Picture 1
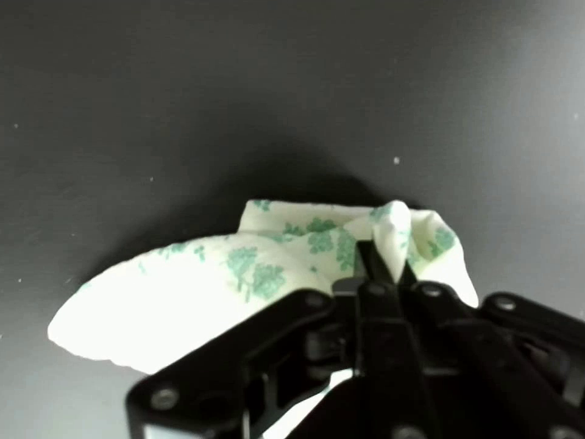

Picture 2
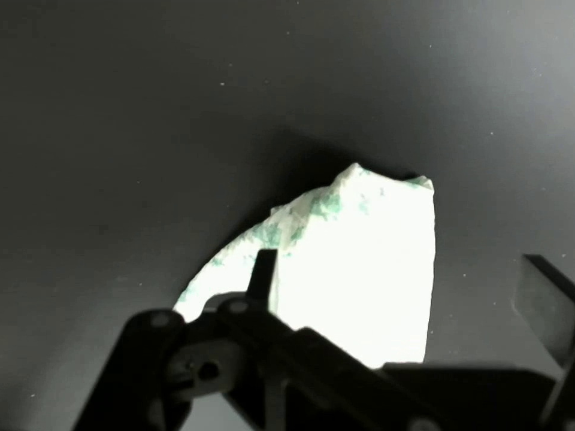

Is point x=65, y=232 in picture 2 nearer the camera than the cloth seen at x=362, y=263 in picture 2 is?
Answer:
no
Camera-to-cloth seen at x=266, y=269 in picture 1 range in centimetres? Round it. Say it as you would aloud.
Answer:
nineteen centimetres
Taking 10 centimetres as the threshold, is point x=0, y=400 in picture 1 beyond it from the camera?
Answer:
yes
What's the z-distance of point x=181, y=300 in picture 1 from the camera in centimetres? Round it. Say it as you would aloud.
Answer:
twenty-two centimetres
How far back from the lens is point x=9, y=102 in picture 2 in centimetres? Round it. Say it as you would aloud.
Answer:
thirty-one centimetres
